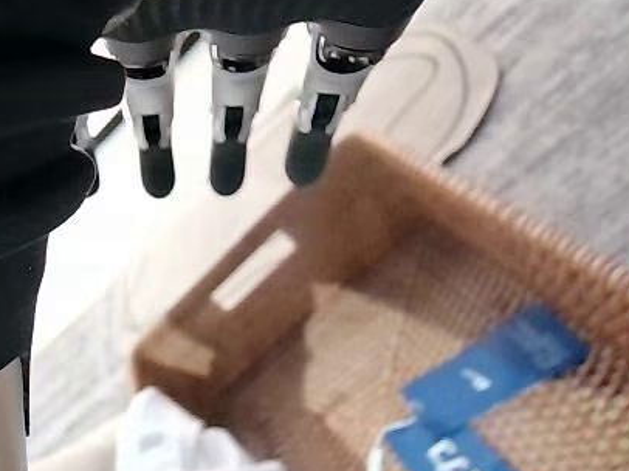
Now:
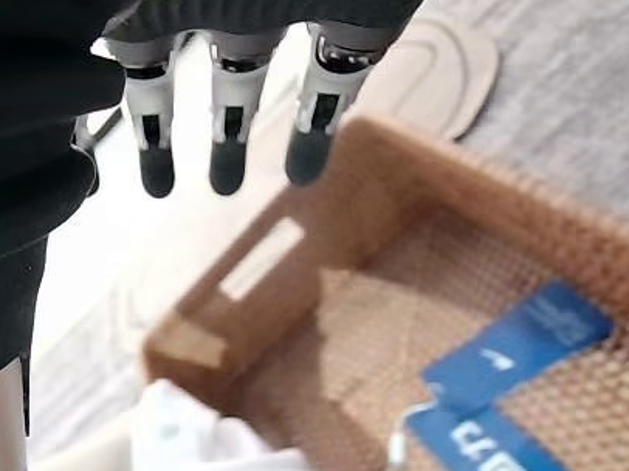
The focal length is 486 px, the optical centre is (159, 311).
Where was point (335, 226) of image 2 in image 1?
[324, 241]
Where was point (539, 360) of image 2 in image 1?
[516, 382]
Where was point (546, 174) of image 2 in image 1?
[536, 195]
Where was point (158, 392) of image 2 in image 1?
[145, 401]
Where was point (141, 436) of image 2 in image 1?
[126, 443]
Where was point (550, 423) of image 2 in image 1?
[523, 445]
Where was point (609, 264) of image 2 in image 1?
[583, 294]
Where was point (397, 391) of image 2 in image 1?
[379, 406]
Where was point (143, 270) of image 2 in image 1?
[140, 271]
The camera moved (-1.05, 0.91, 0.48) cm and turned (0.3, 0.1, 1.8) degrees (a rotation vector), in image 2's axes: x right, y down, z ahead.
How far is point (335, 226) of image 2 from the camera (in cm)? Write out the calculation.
Same point in image 1: (324, 241)
Lens distortion: small
Without the rotation = (324, 241) rotated by (-0.3, -0.1, -1.8) degrees = (321, 239)
Disparity in x = 321 - 335 = -14 px
Pixels from centre = 321 - 159 = 162 px
Depth = (focal length * move right - pixels from centre * move ahead) / disparity = (486 * (-1.05) - 162 * 0.48) / (-14) = (-510.3 - 77.76) / (-14) = -588.06 / (-14) = 42.0 cm
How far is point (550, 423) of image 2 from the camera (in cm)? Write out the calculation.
Same point in image 1: (523, 445)
Lens distortion: small
Without the rotation = (523, 445) rotated by (-0.3, -0.1, -1.8) degrees = (526, 436)
Disparity in x = 526 - 550 = -24 px
Pixels from centre = 526 - 159 = 367 px
Depth = (focal length * move right - pixels from centre * move ahead) / disparity = (486 * (-1.05) - 367 * 0.48) / (-24) = (-510.3 - 176.16) / (-24) = -686.46 / (-24) = 28.6 cm
